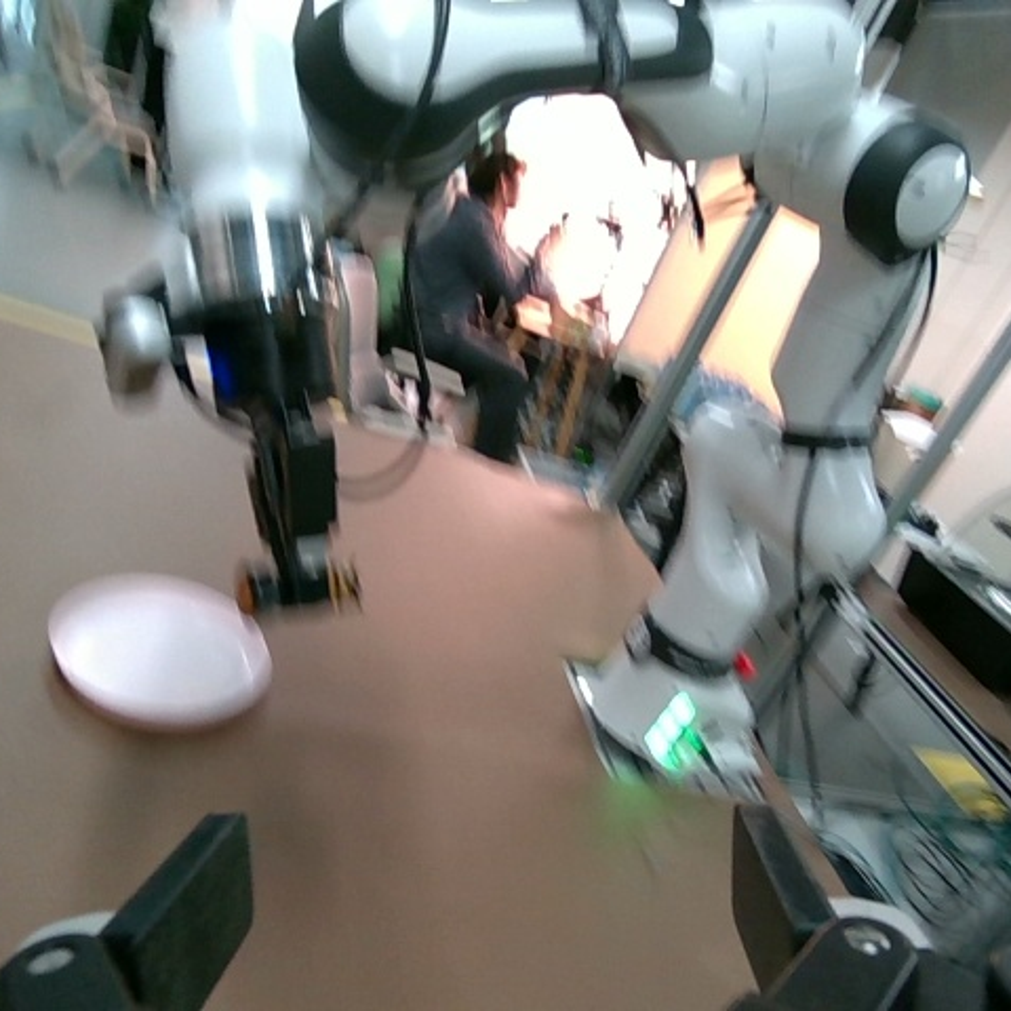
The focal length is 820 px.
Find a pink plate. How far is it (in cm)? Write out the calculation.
Position in the image: (159, 653)
Endpoints: (51, 652), (268, 652)
Apparent span = 268 − 51 = 217 px
Real span ≈ 18.6 cm
Distance from the camera = focal length × real span / apparent span = 820 × 18.6 / 217 = 70.3 cm
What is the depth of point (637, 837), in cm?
82.3
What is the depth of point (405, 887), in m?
0.651
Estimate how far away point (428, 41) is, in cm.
45.6
